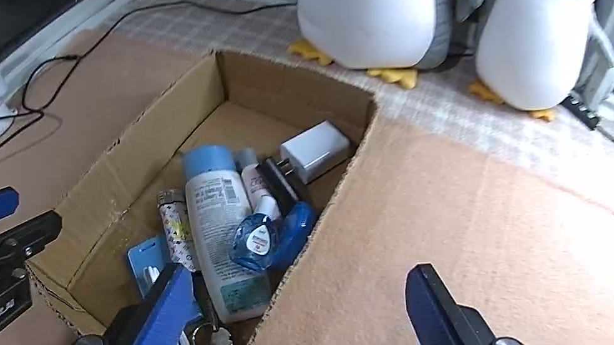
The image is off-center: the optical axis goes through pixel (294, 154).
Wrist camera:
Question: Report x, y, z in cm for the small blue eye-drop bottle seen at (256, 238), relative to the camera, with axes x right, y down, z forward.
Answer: (-2.7, 4.5, 24.8)

